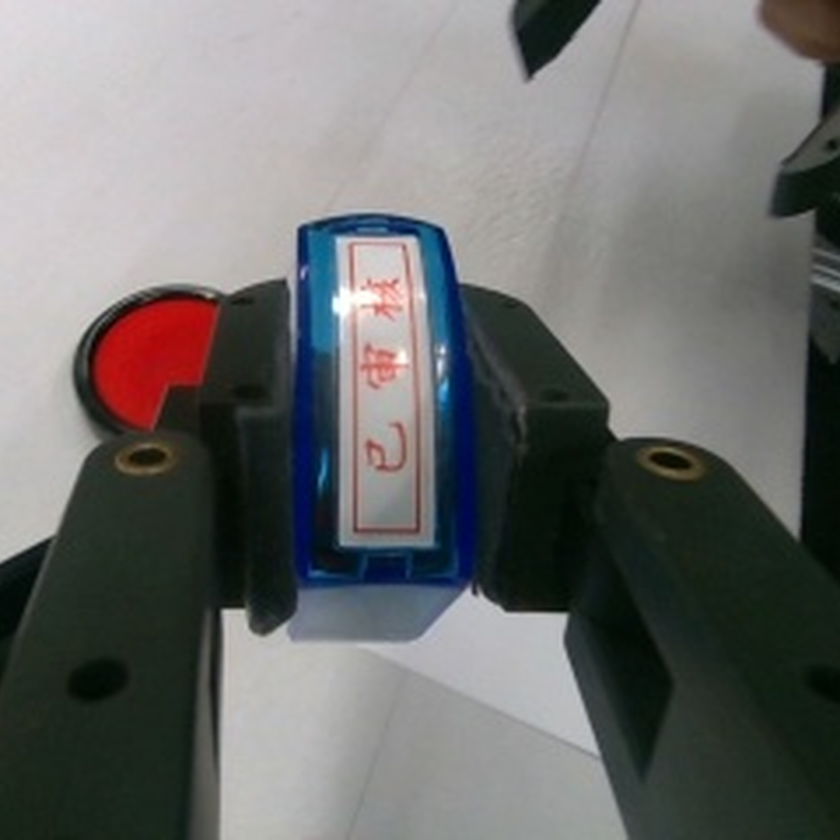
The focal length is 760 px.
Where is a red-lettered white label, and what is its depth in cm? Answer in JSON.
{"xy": [383, 355], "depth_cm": 9.9}
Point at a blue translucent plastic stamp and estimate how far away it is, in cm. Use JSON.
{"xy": [383, 449], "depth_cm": 9.5}
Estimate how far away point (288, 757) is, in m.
0.202
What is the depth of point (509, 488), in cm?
8.6
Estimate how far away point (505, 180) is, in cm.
33.8
